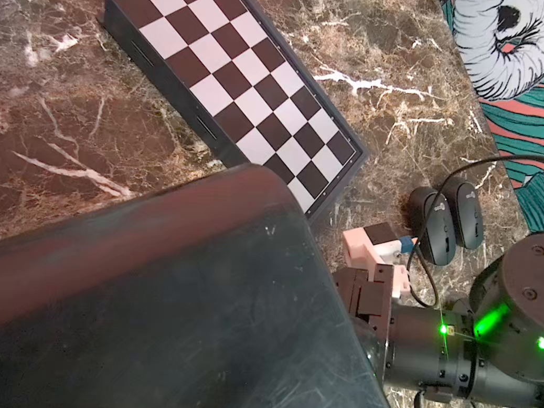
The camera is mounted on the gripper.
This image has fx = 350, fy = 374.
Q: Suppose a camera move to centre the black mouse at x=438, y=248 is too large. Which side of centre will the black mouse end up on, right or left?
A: Left.
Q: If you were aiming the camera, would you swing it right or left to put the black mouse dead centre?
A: Right.
